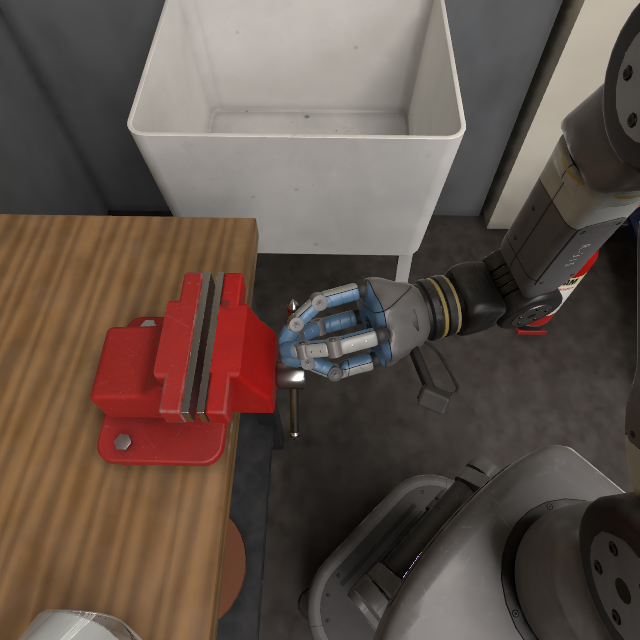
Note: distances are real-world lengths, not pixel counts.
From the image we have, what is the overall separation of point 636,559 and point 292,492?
3.855ft

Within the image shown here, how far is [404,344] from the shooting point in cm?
45.4

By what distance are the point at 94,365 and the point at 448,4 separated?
117.5 centimetres

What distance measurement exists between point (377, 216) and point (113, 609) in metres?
0.775

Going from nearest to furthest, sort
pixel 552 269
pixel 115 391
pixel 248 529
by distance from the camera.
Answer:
1. pixel 552 269
2. pixel 115 391
3. pixel 248 529

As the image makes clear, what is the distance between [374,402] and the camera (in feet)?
4.948

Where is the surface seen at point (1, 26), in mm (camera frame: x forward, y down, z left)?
(1260, -723, 784)

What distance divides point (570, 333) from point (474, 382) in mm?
368

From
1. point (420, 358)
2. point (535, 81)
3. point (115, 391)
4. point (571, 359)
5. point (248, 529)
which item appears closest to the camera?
point (420, 358)

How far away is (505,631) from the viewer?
1.386ft

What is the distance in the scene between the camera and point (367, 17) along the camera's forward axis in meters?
1.131

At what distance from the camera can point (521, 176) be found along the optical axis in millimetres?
1611

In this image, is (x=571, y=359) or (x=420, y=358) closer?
(x=420, y=358)

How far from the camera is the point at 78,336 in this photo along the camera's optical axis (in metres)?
0.601

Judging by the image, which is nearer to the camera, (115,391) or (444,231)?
(115,391)

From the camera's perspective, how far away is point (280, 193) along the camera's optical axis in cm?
95.1

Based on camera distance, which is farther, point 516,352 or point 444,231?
point 444,231

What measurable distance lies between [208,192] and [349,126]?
51.1cm

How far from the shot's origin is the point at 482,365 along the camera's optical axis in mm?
1566

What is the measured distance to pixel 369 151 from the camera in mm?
852

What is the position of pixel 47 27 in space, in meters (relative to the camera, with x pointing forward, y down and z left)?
(1.296, -0.741, 0.690)

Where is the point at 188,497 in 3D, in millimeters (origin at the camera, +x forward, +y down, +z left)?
(510, 177, 131)

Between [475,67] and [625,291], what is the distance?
2.944 ft
